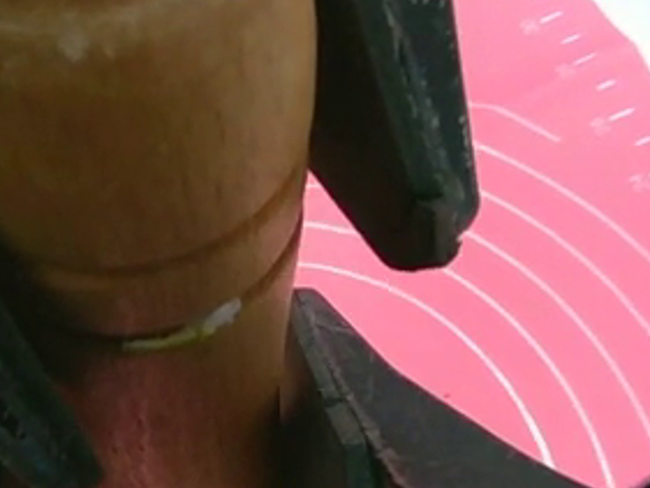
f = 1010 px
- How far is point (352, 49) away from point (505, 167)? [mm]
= 209
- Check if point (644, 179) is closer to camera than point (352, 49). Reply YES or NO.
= NO
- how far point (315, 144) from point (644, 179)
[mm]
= 200
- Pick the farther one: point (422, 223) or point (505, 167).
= point (505, 167)
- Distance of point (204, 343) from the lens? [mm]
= 78
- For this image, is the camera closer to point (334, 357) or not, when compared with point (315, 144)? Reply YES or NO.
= NO
